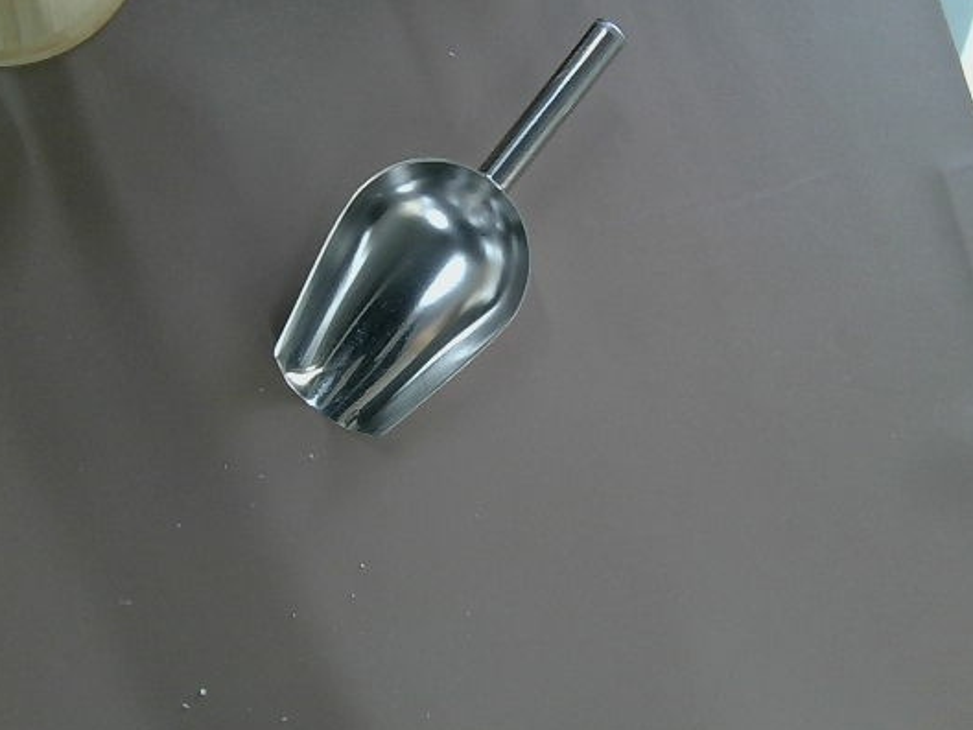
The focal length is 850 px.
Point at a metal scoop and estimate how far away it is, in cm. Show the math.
Pixel: (419, 275)
Endpoints: (408, 161), (525, 278)
Apparent span = sqrt((525 - 408)^2 + (278 - 161)^2) = 165 px
Real span ≈ 7.9 cm
Depth = focal length * real span / apparent span = 850 * 7.9 / 165 = 40.7 cm
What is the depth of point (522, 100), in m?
0.455
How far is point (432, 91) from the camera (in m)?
0.451
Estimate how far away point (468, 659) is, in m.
0.450
